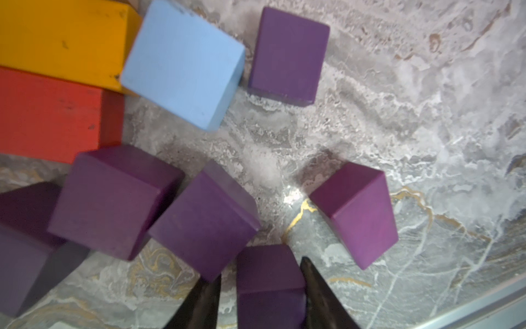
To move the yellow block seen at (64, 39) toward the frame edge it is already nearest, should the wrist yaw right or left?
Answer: right
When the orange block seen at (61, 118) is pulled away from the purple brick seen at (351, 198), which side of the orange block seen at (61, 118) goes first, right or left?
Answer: left
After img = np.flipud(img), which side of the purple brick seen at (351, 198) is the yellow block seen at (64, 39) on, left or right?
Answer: left
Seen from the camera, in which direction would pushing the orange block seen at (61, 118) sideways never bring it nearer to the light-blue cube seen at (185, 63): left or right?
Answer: left
